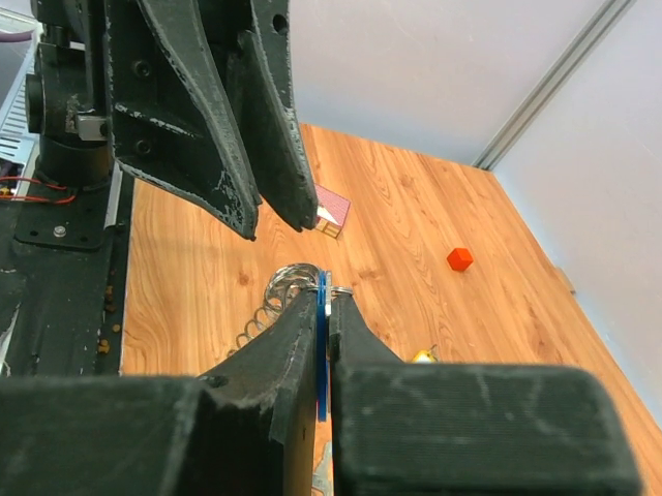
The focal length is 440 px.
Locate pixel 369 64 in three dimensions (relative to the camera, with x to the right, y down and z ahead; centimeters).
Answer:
(6.8, -31.9, 76.5)

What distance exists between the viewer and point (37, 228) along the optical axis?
413 mm

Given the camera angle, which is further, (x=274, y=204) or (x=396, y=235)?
(x=396, y=235)

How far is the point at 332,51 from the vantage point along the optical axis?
0.733m

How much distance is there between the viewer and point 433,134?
0.909 meters

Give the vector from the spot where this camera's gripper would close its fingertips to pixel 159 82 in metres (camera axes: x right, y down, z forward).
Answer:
(-0.064, -0.081, 0.022)

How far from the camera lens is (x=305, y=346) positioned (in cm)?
9.5

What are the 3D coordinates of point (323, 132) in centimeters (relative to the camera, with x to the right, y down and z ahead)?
(-1.3, -19.7, 75.7)

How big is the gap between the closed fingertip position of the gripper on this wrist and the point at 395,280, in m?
0.446

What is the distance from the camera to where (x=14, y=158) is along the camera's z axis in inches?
18.05

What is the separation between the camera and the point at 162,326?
411 mm

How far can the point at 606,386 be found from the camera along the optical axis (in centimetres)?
62.8

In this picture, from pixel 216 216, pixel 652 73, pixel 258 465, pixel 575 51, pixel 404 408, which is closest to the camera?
pixel 404 408

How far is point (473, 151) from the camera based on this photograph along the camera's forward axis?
3.175ft

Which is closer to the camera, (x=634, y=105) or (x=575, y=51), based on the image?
(x=634, y=105)

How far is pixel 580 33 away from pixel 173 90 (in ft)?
2.886

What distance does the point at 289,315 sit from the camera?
117mm

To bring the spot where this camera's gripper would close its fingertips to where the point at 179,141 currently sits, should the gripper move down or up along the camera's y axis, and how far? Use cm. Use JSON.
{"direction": "up", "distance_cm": 5.8}

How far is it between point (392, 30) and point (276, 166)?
66.4 centimetres

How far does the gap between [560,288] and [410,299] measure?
0.343m

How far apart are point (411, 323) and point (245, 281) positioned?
209mm

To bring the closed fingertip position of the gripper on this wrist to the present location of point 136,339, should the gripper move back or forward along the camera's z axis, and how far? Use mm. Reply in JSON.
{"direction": "forward", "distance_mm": 242}

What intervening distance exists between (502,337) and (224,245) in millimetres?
389

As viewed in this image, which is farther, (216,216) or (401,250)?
(401,250)

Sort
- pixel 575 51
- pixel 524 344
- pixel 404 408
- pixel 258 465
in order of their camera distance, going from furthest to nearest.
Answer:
pixel 575 51 > pixel 524 344 > pixel 258 465 > pixel 404 408

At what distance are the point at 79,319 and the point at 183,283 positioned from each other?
98 millimetres

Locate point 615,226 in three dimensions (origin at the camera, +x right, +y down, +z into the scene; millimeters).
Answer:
(474, -35, 719)
